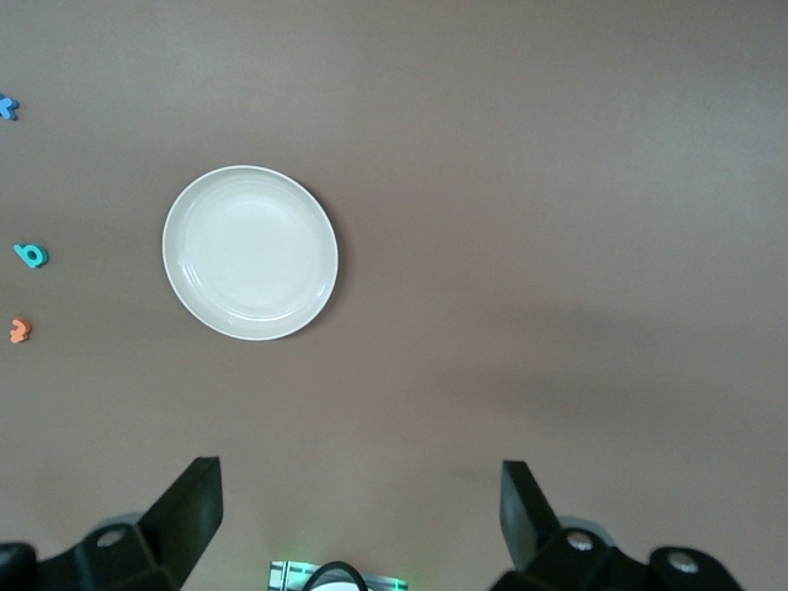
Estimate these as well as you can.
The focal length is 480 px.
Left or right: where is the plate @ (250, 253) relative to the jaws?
I'm going with left.
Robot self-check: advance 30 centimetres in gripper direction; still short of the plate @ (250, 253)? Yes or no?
yes
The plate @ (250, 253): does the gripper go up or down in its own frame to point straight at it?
The gripper should go up.
